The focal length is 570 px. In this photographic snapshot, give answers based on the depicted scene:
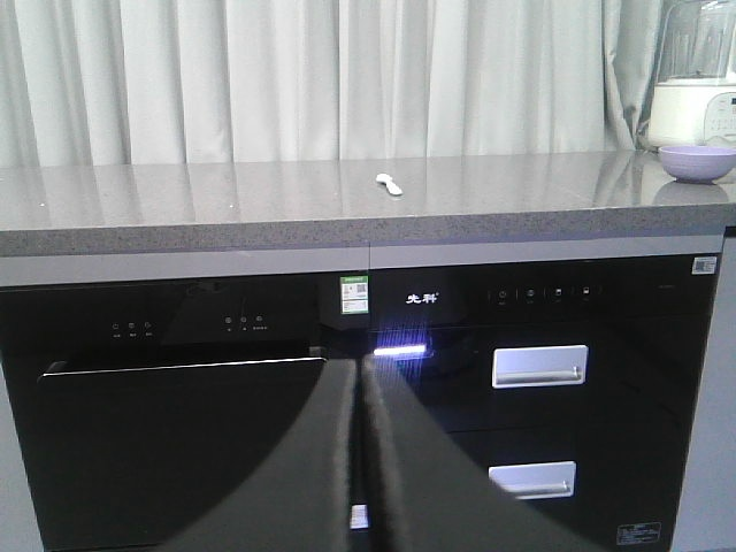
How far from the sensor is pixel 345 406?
0.095 meters

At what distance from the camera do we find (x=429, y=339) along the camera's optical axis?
965 mm

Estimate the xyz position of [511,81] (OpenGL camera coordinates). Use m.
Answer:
(0.395, 0.435, -1.461)

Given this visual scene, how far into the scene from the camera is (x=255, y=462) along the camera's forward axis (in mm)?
1001

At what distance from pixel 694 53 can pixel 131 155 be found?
1412 mm

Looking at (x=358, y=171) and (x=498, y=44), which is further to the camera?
(x=498, y=44)

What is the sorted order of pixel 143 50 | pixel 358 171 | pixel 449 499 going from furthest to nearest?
pixel 143 50 → pixel 358 171 → pixel 449 499

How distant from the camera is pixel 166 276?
0.895 m

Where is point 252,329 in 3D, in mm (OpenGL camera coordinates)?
(-166, -125, -936)

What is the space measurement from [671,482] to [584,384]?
0.952ft

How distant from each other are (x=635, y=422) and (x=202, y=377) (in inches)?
30.12

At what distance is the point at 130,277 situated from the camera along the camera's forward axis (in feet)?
2.921

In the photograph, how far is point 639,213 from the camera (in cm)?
90.6

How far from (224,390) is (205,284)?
184 mm

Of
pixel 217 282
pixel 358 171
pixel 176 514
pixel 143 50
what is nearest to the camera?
pixel 217 282

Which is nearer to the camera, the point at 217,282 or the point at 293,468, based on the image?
the point at 293,468

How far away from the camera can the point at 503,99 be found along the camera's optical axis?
147.7 centimetres

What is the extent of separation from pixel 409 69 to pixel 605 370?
83.8 centimetres

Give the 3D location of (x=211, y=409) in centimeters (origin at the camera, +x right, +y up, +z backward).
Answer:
(-24.0, -26.2, -96.4)

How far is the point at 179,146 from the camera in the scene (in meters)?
1.460

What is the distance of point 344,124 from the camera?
1453mm

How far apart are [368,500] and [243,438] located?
0.940 meters

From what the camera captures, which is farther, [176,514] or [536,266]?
[176,514]
